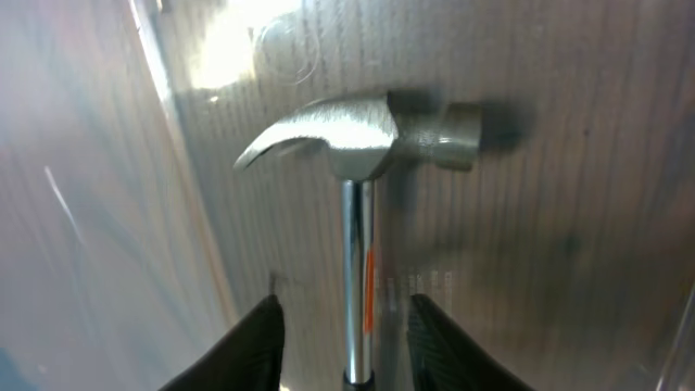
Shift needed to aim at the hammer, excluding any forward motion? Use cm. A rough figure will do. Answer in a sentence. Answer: Before approaching the hammer, the arm must first move 1 centimetre to the right and 5 centimetres up.
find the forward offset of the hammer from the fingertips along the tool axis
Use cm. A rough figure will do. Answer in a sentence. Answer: In the pointing direction, the distance still to close between the jaws and the hammer is 1 centimetre.
